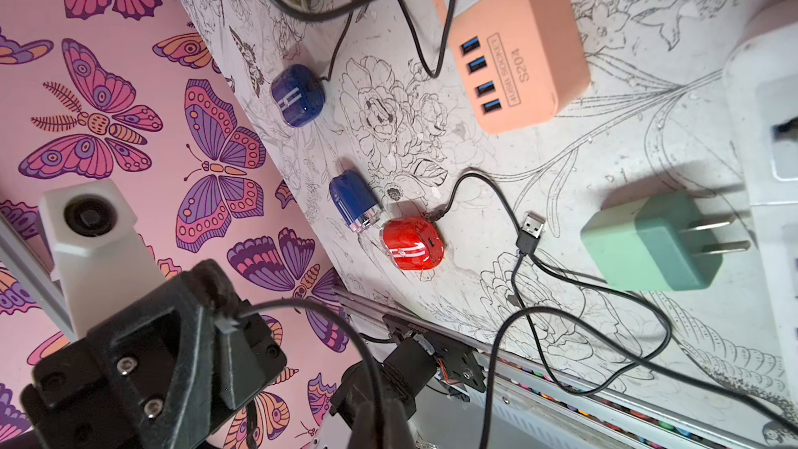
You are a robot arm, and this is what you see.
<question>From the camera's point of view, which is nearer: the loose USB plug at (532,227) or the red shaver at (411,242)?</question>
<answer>The loose USB plug.</answer>
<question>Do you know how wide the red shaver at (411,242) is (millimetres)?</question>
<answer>60 millimetres.</answer>
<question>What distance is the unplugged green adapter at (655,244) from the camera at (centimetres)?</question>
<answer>16.3 centimetres.</answer>
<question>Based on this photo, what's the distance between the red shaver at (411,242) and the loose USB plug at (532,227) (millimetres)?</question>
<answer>121 millimetres.</answer>
